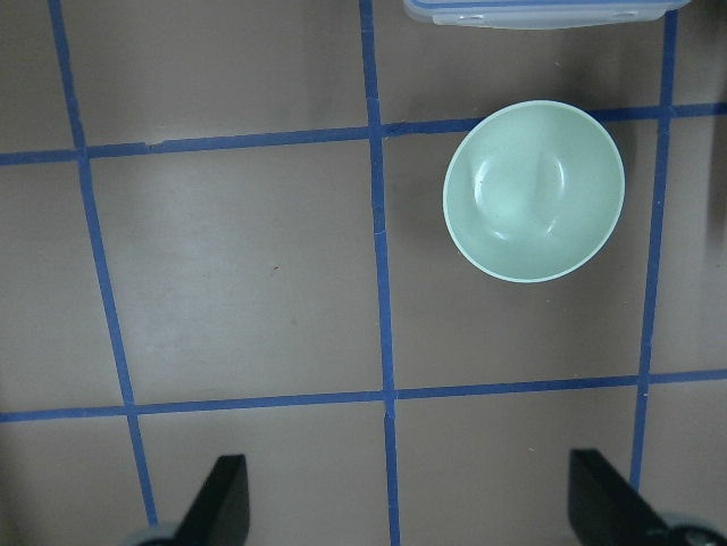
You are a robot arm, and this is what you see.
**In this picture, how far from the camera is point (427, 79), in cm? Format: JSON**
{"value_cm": 42.3}

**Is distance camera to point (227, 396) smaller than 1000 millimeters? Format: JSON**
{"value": true}

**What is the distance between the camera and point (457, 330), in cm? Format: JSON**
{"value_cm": 47.9}

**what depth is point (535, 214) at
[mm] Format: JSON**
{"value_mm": 444}

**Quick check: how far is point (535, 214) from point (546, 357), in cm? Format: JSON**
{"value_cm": 13.6}

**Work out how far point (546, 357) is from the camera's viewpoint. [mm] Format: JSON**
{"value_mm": 485}

